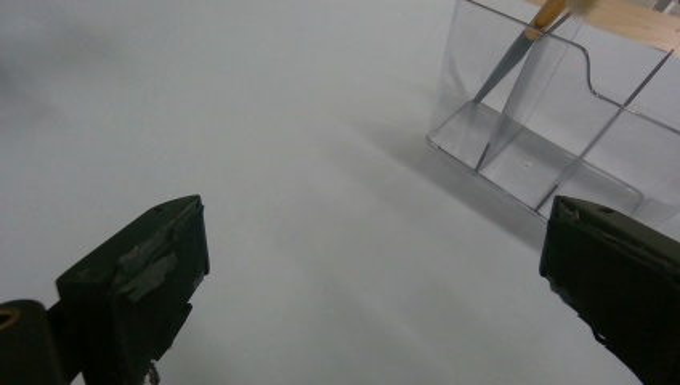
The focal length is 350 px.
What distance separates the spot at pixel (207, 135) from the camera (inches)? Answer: Roughly 10.2 in from the viewpoint.
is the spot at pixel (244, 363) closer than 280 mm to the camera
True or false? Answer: true
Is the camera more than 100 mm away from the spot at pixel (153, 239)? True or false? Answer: false
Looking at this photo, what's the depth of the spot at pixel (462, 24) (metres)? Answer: Roughly 0.165 m.
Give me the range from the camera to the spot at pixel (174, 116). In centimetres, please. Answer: Approximately 27.2 cm.
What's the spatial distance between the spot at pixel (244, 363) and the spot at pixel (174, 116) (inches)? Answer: My estimate is 7.6 in.
